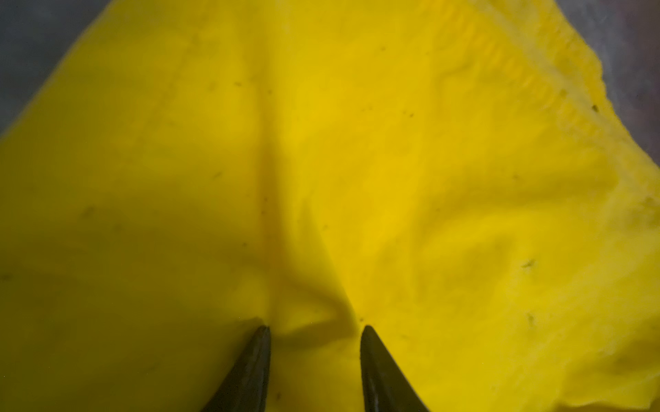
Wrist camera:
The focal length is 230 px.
Distance of the spot at pixel (374, 113) from the lens? Answer: approximately 9.6 centimetres
how far away is the spot at pixel (163, 281) from the camera in this shot Answer: approximately 8.8 centimetres
What depth does the camera see the spot at pixel (513, 254) at? Answer: approximately 11.1 centimetres
Does the spot at pixel (503, 251) sit beyond the 4.8 centimetres mark from the camera? Answer: yes
Quick one: depth of the spot at pixel (312, 160)? Answer: approximately 9.2 centimetres
Guess how far the spot at pixel (332, 125) is from the lens. Answer: approximately 9.2 centimetres
In this picture, how far from the camera is the spot at pixel (355, 369)? Answer: approximately 10.9 centimetres
